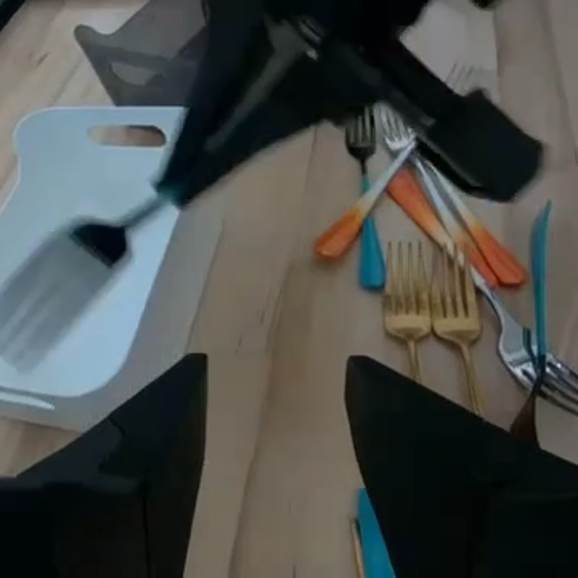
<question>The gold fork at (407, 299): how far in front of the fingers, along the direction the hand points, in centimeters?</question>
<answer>Roughly 19.7 centimeters ahead of the tips.</answer>
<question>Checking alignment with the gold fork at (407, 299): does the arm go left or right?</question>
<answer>Right, that's it.</answer>
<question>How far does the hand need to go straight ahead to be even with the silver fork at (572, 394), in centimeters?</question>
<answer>Around 13.9 centimeters to go.</answer>
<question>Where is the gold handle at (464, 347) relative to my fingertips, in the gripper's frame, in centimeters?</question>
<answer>In gripper coordinates, the offset from the fingertips to the gold handle at (464, 347) is 11.6 centimeters right, 7.2 centimeters down and 16.6 centimeters forward.</answer>
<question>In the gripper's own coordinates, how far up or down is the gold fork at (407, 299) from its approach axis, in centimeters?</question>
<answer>The up/down move of the end effector in its own frame that lines it up with the gold fork at (407, 299) is 5.5 centimeters down.</answer>
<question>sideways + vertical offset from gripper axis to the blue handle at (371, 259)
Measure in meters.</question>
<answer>Aligning the claw with the blue handle at (371, 259) in the gripper's own frame takes 0.074 meters right and 0.037 meters down.</answer>
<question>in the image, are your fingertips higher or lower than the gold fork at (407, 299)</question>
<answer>In the image, the fingertips appear lower than the gold fork at (407, 299).</answer>
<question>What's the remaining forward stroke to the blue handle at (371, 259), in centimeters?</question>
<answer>About 22.3 centimeters along the axis.</answer>
